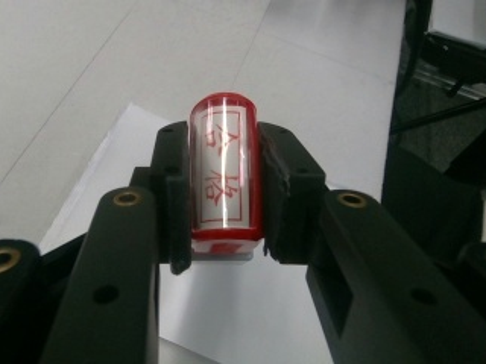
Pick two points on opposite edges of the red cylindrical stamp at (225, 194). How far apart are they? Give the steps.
Real span: about 5.2 cm
Endpoints: (222, 93), (227, 253)
Span in pixels = sqrt((227 - 222)^2 + (253 - 93)^2) = 160 px
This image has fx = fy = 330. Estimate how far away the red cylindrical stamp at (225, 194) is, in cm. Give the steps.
Depth = focal length * real span / span in pixels = 330 * 5.2 / 160 = 10.7 cm
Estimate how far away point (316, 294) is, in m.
0.082
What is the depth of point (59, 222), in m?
0.166
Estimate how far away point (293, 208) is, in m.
0.085
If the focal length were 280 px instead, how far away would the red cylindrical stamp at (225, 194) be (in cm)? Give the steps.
Depth = focal length * real span / span in pixels = 280 * 5.2 / 160 = 9.1 cm
